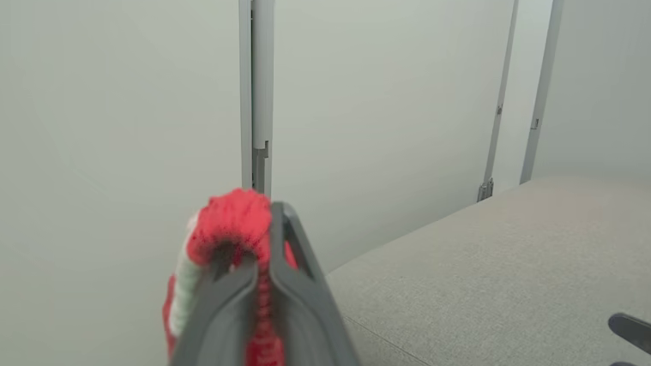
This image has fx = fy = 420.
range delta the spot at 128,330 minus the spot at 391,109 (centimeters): -41.7
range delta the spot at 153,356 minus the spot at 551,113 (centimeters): -67.8
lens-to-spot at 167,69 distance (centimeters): 62.4
